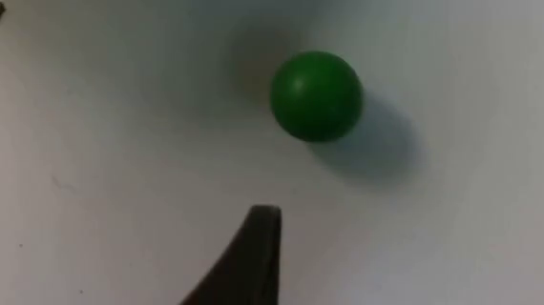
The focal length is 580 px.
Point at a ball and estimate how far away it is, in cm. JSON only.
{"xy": [315, 95], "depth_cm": 24.9}
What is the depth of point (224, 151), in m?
0.282
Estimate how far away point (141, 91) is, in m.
0.284
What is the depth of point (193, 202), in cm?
27.7
